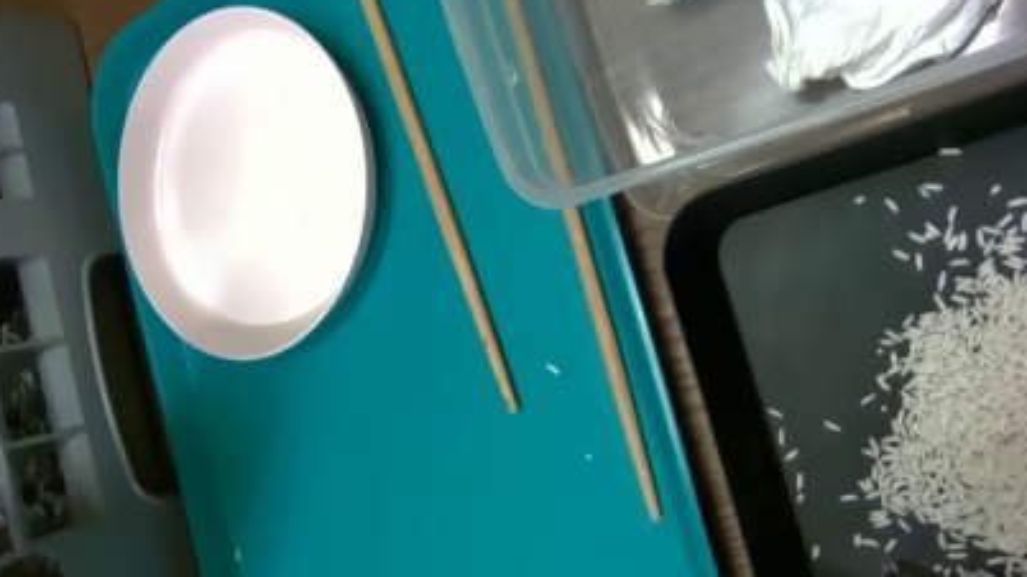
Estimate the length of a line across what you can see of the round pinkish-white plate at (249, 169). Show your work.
Actual span ≈ 18.6 cm
Edges: (246, 8), (246, 358)
Apparent span = 358 − 8 = 350 px
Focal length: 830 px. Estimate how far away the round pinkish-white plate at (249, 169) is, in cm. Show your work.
Distance from the camera = focal length × actual span / apparent span = 830 × 18.6 / 350 = 44.1 cm
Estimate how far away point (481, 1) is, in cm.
27.3
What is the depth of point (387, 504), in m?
0.43
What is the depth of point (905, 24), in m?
0.27
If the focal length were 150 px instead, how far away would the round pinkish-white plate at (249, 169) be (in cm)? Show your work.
Distance from the camera = focal length × actual span / apparent span = 150 × 18.6 / 350 = 8.0 cm
